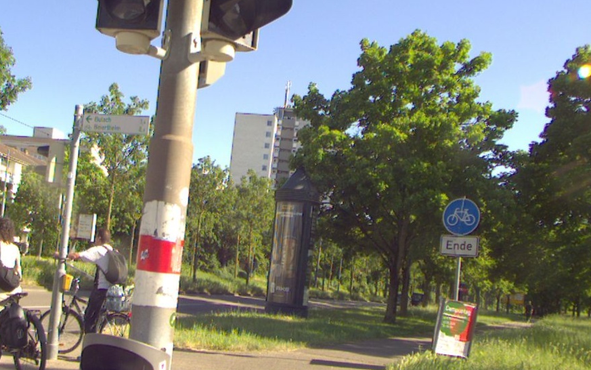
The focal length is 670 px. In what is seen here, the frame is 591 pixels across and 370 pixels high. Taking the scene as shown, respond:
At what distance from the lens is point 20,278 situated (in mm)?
7036

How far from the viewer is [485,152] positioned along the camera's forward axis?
90.8ft

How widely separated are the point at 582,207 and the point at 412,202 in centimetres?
1126

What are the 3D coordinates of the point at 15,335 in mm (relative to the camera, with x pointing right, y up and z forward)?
(-2905, -1494, 6530)

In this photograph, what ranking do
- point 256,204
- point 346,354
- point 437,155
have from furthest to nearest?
1. point 256,204
2. point 437,155
3. point 346,354

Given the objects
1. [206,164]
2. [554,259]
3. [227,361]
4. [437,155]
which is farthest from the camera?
[206,164]

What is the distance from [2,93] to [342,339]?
43.8ft

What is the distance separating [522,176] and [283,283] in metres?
12.5

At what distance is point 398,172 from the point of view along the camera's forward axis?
24.8m

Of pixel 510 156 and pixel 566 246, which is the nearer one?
pixel 510 156

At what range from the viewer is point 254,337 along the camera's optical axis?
1327 centimetres

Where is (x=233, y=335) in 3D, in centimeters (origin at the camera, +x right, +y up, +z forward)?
(-118, -278, 1265)

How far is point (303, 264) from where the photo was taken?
2313cm

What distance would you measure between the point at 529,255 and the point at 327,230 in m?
8.52

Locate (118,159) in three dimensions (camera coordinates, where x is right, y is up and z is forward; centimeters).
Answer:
(-848, 120, 3152)

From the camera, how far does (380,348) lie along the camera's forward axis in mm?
14958

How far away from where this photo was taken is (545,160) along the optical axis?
2830cm

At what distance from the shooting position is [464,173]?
26.5 metres

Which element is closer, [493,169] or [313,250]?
[313,250]

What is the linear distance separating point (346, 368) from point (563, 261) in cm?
1610

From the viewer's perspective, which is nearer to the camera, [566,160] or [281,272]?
[281,272]

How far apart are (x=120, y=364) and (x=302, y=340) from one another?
6127 mm

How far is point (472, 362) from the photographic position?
34.4ft
